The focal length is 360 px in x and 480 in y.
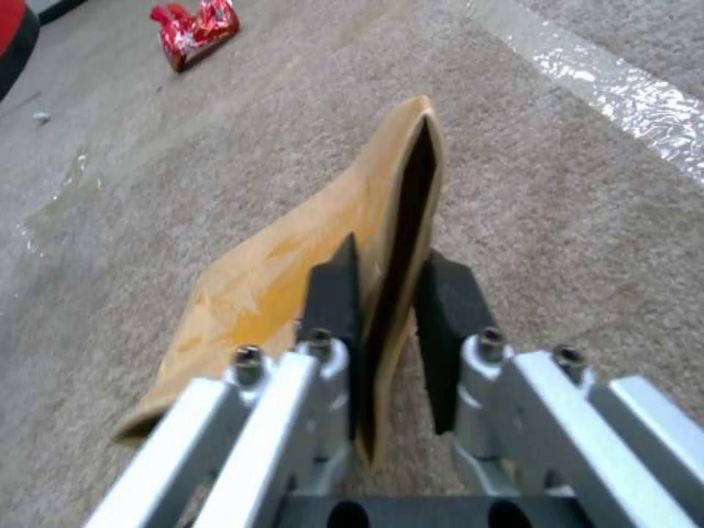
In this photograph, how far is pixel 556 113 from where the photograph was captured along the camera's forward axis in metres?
0.229

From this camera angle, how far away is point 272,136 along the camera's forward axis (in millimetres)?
355

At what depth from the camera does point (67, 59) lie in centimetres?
109.1

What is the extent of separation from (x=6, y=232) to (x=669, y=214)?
674 mm

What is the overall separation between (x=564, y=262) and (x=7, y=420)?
36.6 cm

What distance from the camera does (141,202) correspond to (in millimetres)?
379

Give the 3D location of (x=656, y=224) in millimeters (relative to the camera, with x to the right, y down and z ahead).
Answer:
(141, -13, 166)

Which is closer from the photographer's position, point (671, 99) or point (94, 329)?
point (671, 99)

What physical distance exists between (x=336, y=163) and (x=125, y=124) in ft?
1.441

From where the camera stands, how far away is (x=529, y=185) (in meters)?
0.204

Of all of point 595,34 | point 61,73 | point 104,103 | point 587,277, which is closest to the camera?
point 587,277

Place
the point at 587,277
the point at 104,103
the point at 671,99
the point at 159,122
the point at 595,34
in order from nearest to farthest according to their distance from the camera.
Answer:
the point at 587,277
the point at 671,99
the point at 595,34
the point at 159,122
the point at 104,103

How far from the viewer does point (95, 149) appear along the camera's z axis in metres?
0.531

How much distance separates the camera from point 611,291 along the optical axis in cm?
15.7

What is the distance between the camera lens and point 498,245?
190 mm

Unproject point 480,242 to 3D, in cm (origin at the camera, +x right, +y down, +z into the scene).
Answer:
(6.9, -0.8, 19.5)

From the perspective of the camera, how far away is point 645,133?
19.7cm

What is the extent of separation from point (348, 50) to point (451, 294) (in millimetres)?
349

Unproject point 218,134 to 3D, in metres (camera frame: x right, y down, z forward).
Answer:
(-0.154, -0.109, 0.405)

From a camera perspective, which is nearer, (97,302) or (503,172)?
(503,172)

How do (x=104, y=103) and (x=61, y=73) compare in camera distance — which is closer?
(x=104, y=103)

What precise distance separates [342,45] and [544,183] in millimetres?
286

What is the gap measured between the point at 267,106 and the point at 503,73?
24.6 centimetres
